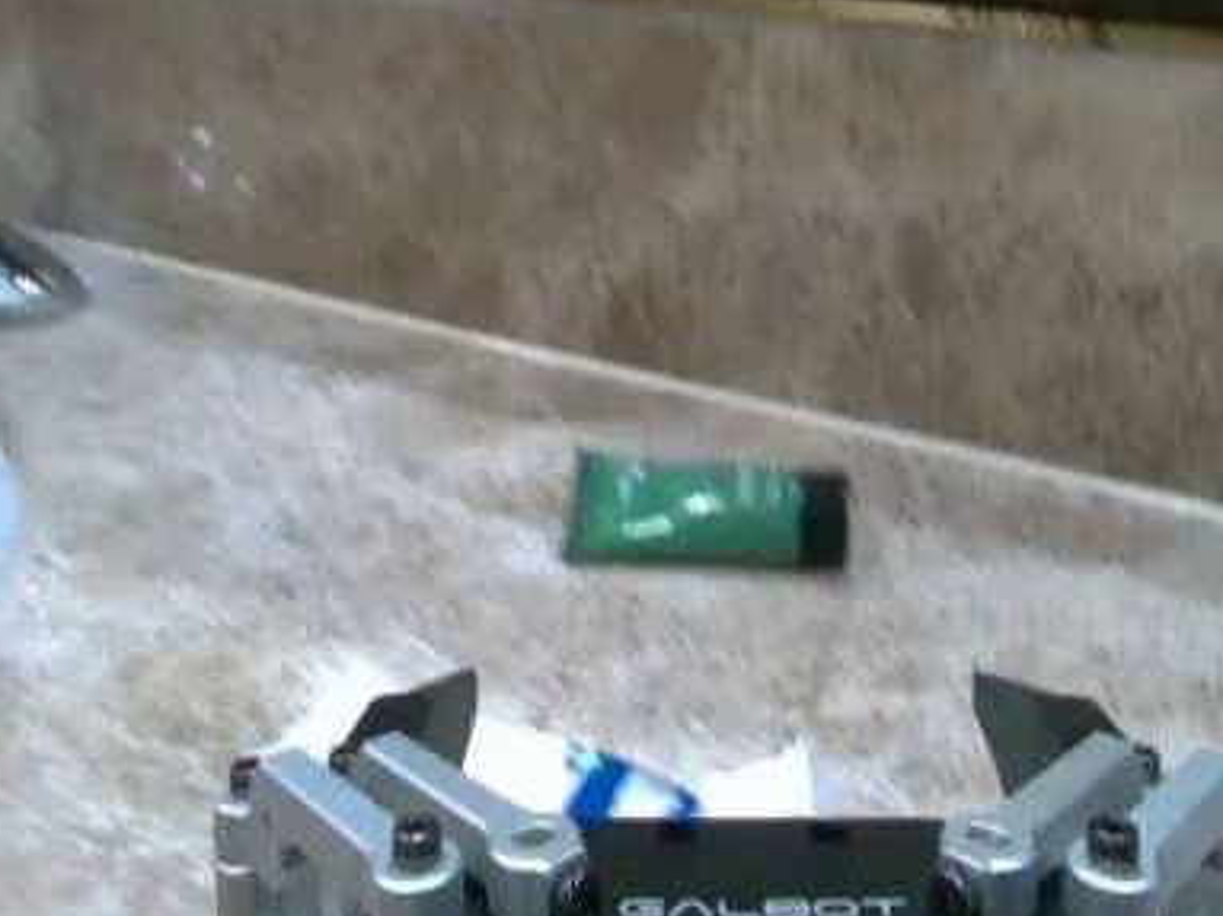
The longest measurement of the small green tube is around 9.6 cm.
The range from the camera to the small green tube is 36.7 cm.
